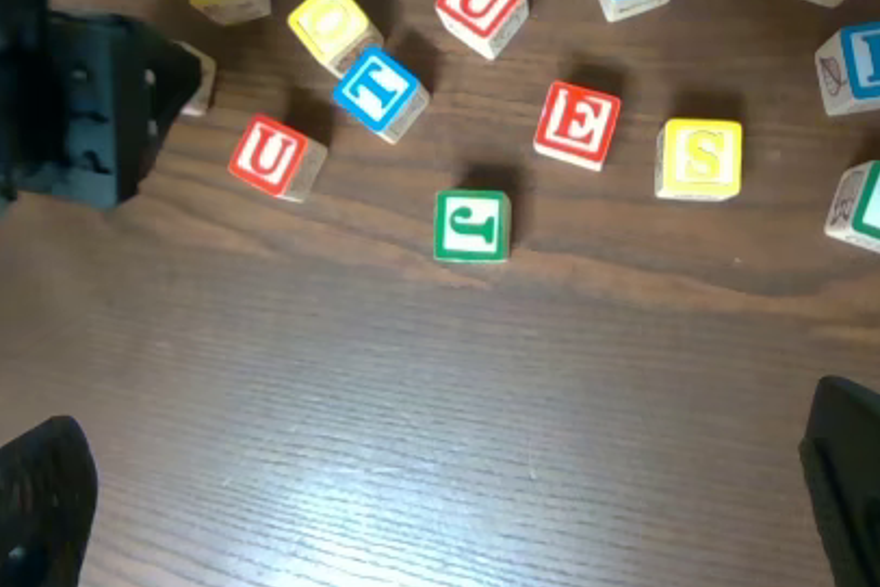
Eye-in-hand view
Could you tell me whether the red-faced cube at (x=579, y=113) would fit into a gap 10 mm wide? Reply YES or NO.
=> NO
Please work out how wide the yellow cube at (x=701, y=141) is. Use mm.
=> Side to side, the width of the yellow cube at (x=701, y=141) is about 33 mm.
